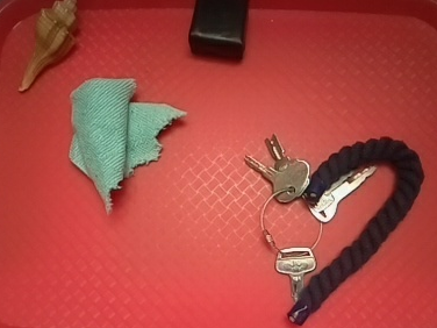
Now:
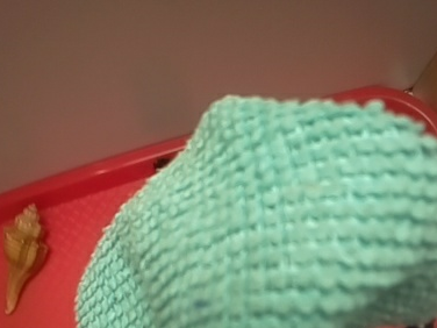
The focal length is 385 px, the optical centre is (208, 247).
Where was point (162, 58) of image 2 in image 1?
out of view
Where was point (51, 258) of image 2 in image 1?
[75, 54]
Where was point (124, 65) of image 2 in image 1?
out of view
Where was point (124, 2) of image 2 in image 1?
out of view
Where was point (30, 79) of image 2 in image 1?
out of view
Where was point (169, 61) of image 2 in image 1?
out of view
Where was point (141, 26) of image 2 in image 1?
out of view
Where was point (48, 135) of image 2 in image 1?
out of view
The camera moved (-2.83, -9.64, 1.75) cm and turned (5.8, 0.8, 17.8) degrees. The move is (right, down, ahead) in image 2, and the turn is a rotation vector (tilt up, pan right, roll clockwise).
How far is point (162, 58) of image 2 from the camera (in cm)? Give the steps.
Match in image 1: out of view, so can't triangulate
Depth ≈ 21.8 cm
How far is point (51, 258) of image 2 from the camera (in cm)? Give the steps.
Match in image 1: (75, 54)
Lens distortion: too large to triangulate
Depth ≈ 30.6 cm
